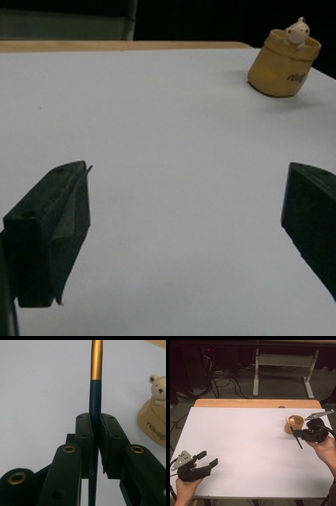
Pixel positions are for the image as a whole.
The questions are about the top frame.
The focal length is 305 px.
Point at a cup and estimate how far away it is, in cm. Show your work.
Position in the image: (283, 63)
Opposite edges: (260, 52), (305, 75)
Size in the image = sqrt((305 - 260)**2 + (75 - 52)**2) = 51 px
Physical size ~ 7.3 cm
Distance from the camera = focal length * physical size / size in the image = 305 * 7.3 / 51 = 43.7 cm
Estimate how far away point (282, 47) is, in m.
0.415
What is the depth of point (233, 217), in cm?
24.4
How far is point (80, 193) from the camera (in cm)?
8.7
